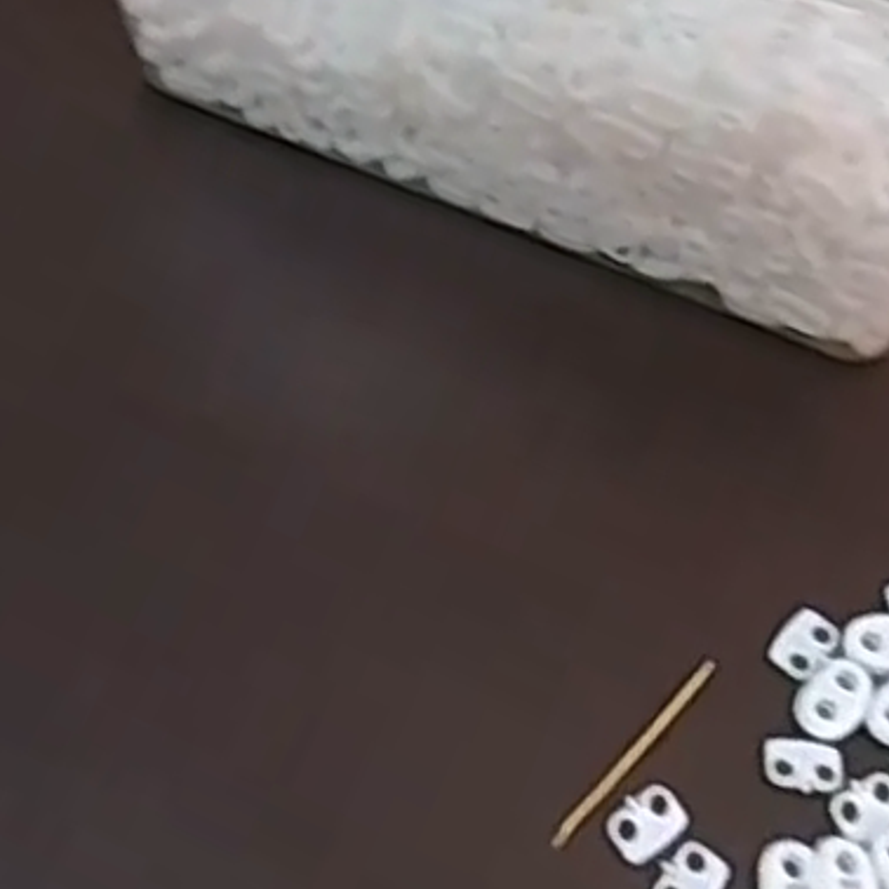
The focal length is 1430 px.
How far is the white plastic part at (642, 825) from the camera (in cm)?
34.0
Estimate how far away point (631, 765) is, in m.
0.348
